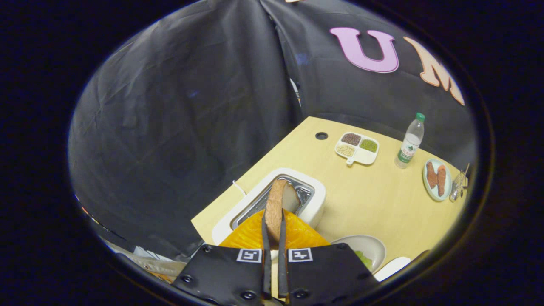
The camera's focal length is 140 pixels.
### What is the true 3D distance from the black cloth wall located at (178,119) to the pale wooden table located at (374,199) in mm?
Approx. 783 mm.

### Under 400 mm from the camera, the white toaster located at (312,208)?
Yes.

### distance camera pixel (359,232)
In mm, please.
Approx. 257 mm.

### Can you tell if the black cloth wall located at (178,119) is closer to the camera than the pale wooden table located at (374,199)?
No.

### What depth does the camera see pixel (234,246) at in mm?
Approx. 72 mm.

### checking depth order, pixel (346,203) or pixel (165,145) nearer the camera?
Pixel (346,203).

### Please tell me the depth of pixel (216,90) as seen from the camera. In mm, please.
Approx. 515 mm.

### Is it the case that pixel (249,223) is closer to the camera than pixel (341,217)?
Yes.

